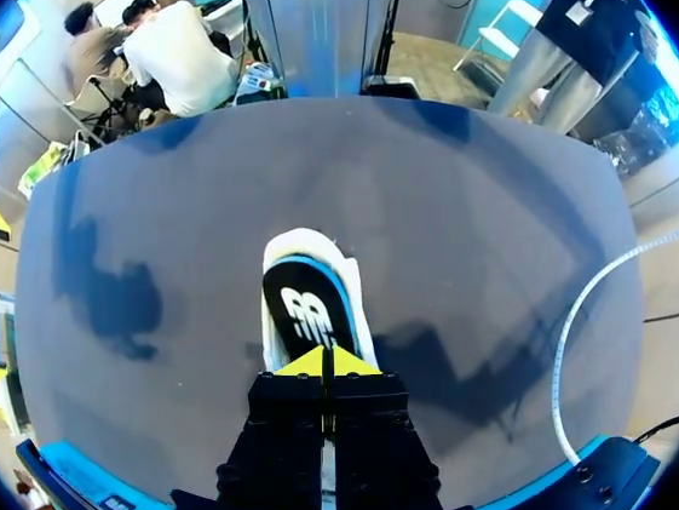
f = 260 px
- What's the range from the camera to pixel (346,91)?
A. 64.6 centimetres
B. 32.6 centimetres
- A
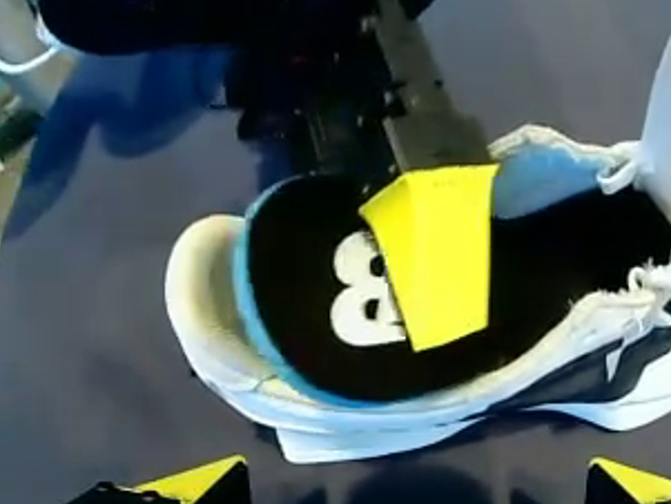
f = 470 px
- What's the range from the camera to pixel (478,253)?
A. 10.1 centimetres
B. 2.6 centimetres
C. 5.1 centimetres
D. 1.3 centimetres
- A
